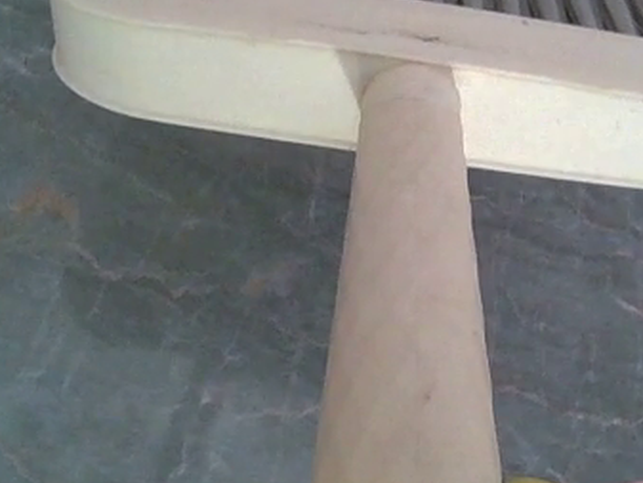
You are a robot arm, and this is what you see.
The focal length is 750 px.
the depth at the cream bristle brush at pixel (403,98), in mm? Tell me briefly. 134 millimetres from the camera.
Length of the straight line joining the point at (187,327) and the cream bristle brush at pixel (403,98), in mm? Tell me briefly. Approximately 136 millimetres.
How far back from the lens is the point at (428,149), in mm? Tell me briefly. About 122 millimetres.
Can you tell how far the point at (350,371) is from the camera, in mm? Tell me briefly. Roughly 91 millimetres from the viewpoint.
